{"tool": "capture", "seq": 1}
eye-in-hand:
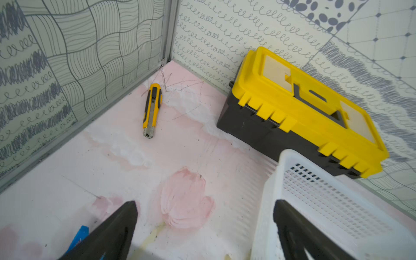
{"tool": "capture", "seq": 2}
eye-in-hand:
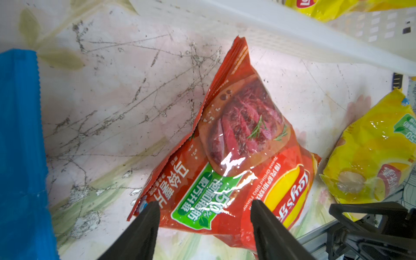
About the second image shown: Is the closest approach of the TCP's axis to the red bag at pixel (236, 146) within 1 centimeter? No.
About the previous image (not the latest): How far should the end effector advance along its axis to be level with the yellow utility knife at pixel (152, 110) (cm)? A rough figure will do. Approx. 28 centimeters.
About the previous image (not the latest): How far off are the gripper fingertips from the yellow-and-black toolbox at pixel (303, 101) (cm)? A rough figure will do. Approx. 30 centimeters.
